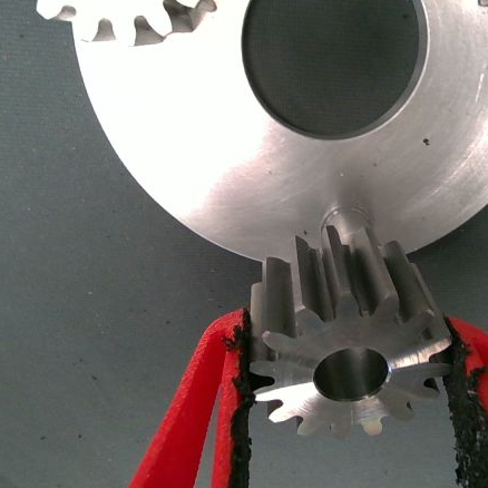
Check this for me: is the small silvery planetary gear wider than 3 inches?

No.

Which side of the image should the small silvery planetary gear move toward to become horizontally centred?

left

